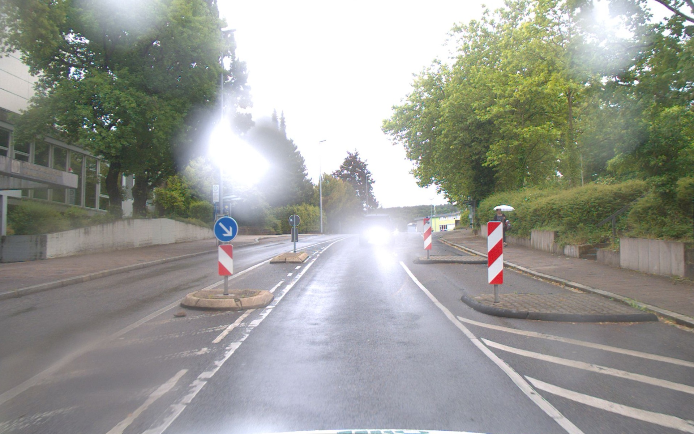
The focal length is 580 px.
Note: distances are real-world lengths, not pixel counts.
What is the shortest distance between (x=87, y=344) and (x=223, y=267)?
132 inches

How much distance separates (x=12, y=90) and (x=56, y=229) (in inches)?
743

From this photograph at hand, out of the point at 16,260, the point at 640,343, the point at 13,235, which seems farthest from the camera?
the point at 13,235

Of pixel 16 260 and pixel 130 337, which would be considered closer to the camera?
pixel 130 337

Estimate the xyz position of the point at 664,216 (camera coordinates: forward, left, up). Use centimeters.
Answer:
(1436, -767, -6)

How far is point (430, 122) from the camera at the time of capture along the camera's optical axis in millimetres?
38722

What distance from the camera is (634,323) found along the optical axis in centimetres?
840

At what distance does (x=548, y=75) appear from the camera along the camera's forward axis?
60.1ft

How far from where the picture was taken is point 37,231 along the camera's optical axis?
20.2 metres

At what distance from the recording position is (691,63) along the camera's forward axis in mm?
10789

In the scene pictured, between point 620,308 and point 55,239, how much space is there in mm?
17721

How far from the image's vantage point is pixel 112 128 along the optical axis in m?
26.0

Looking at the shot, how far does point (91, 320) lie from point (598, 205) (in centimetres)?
1593

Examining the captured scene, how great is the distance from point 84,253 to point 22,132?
5.73 m

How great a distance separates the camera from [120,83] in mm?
22702

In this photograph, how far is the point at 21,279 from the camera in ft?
42.8

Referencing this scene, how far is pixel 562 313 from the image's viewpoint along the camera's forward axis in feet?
28.8

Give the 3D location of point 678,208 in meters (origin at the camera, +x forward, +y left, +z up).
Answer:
(13.31, -7.42, 0.10)

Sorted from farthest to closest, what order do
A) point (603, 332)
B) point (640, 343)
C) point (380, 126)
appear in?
point (380, 126)
point (603, 332)
point (640, 343)

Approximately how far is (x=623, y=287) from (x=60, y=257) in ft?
57.1

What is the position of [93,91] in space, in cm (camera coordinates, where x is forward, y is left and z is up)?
(2210, 982, 439)

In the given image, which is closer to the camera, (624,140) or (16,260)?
(624,140)

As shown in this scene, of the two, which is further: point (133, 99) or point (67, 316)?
point (133, 99)
